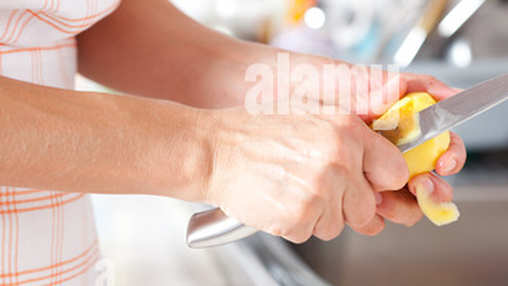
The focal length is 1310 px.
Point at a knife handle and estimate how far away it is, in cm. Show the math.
Pixel: (215, 229)
Edges: (188, 230), (255, 229)
Span in pixels = sqrt((255 - 188)^2 + (230 - 229)^2) = 67 px
Actual span ≈ 3.7 cm
Depth = focal length * actual span / span in pixels = 1310 * 3.7 / 67 = 72.3 cm
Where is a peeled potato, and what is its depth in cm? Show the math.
Pixel: (419, 155)
Edges: (401, 99), (444, 223)
Span in pixels = sqrt((444 - 401)^2 + (223 - 99)^2) = 131 px
Actual span ≈ 7.6 cm
Depth = focal length * actual span / span in pixels = 1310 * 7.6 / 131 = 76.0 cm
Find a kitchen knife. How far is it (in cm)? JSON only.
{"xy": [430, 127], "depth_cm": 72.7}
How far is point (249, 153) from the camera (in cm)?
68.1
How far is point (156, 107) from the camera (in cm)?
68.7
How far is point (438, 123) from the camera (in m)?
0.72
